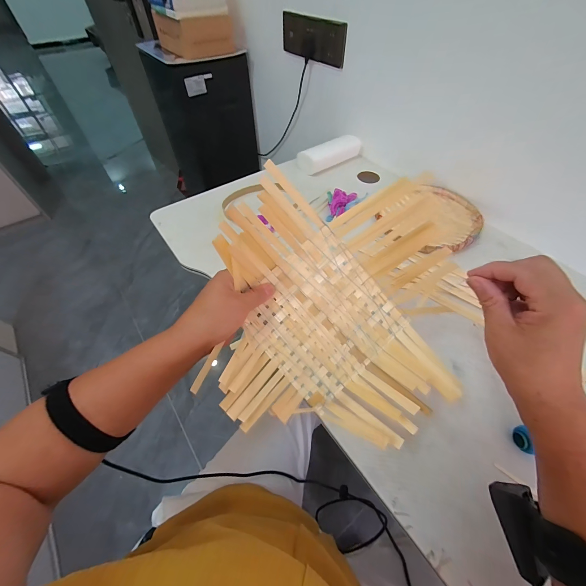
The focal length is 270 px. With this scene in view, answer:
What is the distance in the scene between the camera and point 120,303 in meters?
1.313

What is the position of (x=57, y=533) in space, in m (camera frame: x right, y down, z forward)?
(-0.712, 0.728, 0.803)

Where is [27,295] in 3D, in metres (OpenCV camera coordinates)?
(-1.347, 0.014, 1.348)

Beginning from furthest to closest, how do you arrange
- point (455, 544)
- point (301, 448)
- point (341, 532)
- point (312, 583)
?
point (341, 532)
point (301, 448)
point (455, 544)
point (312, 583)

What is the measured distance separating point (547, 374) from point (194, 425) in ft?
3.664

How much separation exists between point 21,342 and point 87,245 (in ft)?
2.100

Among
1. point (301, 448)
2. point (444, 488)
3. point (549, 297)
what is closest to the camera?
point (549, 297)

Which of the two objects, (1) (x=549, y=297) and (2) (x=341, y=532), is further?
(2) (x=341, y=532)

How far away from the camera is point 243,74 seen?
38.63 inches

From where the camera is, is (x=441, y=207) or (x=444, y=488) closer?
(x=444, y=488)

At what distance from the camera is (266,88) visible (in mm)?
1012

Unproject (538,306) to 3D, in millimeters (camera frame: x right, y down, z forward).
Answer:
(199, 11, 215)

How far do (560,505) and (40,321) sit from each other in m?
1.739

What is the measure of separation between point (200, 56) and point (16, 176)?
1.884 metres

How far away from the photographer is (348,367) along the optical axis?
330 mm

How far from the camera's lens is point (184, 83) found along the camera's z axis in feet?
2.955

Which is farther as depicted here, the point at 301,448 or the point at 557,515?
the point at 301,448

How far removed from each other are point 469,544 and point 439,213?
0.578m

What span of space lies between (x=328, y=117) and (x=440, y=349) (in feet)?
2.705

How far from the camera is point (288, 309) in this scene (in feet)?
1.104

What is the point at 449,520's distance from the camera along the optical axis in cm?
29.5

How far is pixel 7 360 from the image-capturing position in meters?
1.080

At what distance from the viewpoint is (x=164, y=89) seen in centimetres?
97.9
